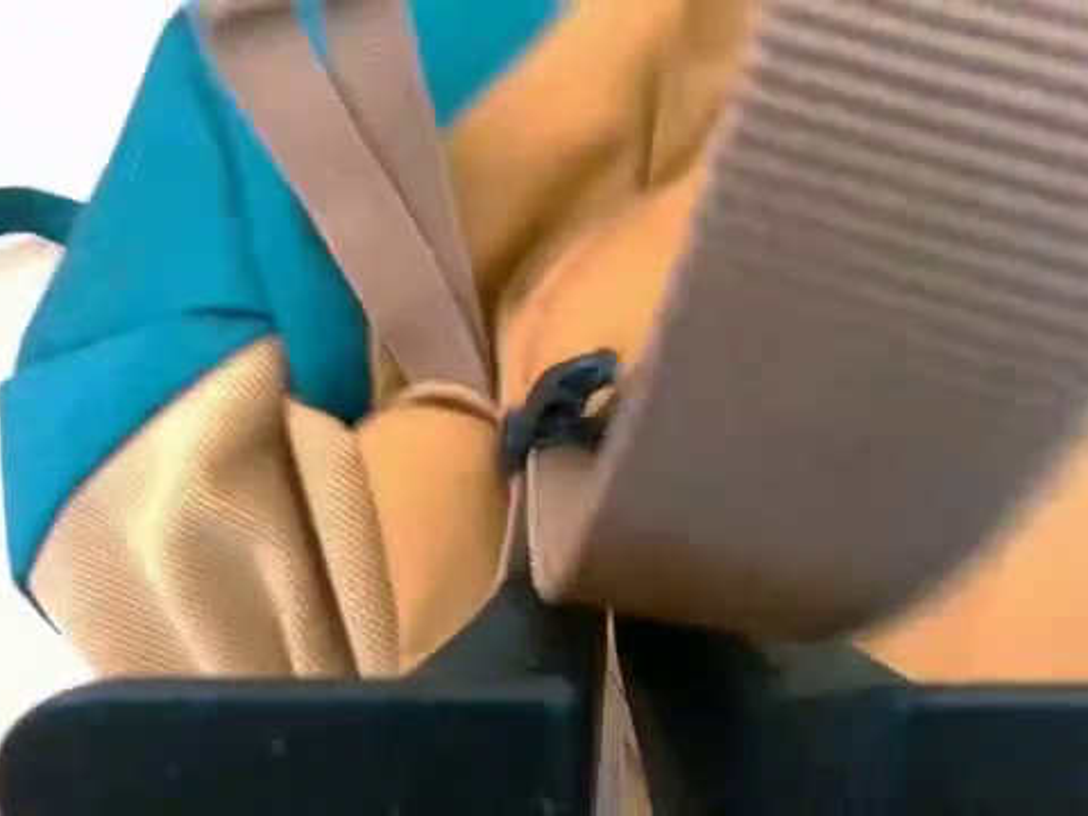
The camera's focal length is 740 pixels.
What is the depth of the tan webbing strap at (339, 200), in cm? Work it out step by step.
Physical size ~ 1.6 cm
Endpoints: (313, 217), (386, 172)
Size in pixels = sqrt((386 - 313)**2 + (217 - 172)**2) = 86 px
Depth = focal length * physical size / size in pixels = 740 * 1.6 / 86 = 13.8 cm
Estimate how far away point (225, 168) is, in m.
0.14
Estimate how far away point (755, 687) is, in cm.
5.7
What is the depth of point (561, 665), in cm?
6.0
